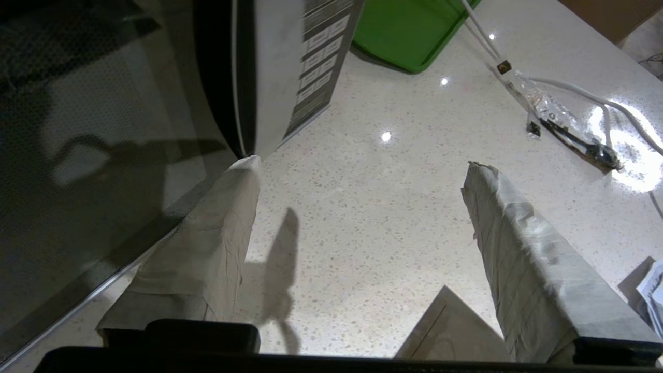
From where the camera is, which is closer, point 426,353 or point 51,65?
point 51,65

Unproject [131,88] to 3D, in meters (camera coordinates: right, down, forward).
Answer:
(-0.094, -0.047, 0.154)

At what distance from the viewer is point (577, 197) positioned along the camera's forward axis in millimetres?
449

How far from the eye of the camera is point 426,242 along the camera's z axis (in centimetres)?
35.0

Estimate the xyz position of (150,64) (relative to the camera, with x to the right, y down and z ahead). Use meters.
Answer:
(-0.085, -0.057, 0.154)

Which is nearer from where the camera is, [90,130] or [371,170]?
[90,130]

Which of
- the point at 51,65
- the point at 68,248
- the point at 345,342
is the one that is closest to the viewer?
the point at 51,65

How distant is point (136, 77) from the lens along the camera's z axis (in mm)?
152

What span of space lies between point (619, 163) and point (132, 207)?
2.023 ft

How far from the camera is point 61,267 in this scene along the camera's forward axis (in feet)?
0.666

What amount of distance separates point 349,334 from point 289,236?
0.104 m

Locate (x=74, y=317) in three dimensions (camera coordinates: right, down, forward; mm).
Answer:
(-201, 100, 256)

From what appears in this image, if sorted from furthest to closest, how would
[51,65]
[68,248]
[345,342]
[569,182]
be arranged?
1. [569,182]
2. [345,342]
3. [68,248]
4. [51,65]

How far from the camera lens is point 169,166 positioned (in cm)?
21.6

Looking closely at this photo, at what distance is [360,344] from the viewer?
295 mm

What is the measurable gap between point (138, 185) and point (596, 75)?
69.1cm

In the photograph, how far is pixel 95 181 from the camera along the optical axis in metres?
0.176

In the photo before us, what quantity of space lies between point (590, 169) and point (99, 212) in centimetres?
58.1

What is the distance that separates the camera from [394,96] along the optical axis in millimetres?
418

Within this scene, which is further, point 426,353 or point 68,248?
point 426,353

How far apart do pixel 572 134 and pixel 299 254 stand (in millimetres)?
441

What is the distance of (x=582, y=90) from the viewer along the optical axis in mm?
526

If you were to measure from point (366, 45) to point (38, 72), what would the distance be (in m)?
0.375
